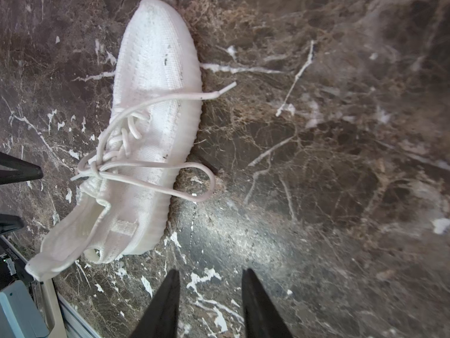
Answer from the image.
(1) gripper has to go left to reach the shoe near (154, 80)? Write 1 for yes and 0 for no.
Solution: 1
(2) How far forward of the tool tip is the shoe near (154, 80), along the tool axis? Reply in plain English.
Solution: To be level with the shoe near (154, 80), the gripper must still advance 13.1 centimetres.
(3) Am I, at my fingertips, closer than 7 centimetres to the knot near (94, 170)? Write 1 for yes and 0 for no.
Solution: 0
